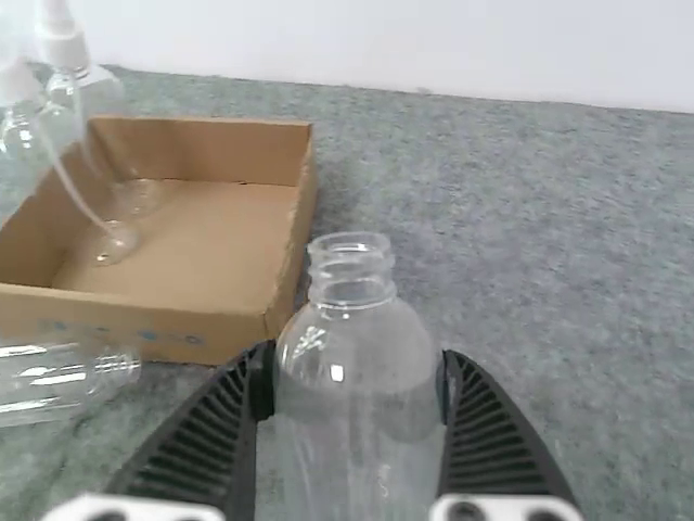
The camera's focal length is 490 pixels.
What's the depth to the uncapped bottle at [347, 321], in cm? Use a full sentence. The distance from the camera to the uncapped bottle at [347, 321] comes out to 12.0 cm.
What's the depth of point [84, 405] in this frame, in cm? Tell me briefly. Looking through the camera, point [84, 405] is about 24.6 cm away.
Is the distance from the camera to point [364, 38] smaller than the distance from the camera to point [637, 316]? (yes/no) no
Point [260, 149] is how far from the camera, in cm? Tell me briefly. Along the camera's viewing axis, point [260, 149] is 33.6 cm out.
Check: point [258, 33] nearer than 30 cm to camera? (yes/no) no
